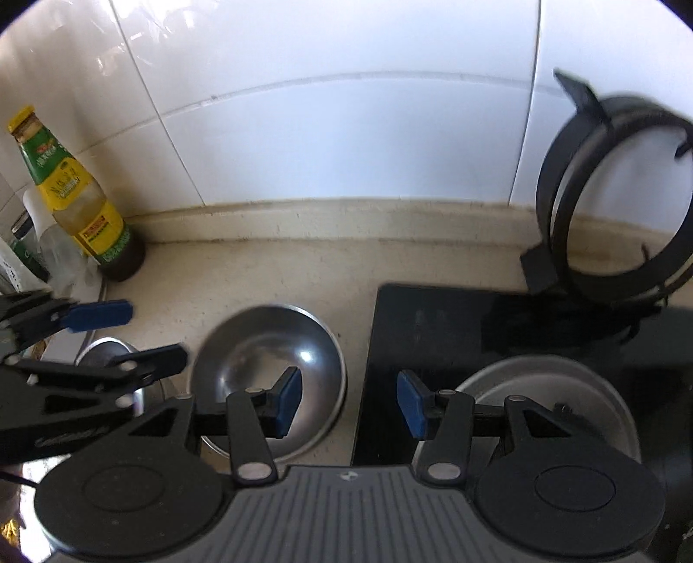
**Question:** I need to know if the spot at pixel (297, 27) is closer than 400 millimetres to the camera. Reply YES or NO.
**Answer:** YES

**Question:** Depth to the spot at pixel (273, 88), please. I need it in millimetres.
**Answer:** 219 millimetres

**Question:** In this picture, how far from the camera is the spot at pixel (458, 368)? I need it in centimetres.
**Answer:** 24.0 centimetres

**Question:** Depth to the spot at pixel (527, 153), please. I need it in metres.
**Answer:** 0.226 metres

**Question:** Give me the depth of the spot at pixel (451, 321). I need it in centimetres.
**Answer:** 26.4 centimetres

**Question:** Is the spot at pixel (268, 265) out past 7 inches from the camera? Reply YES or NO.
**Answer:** YES

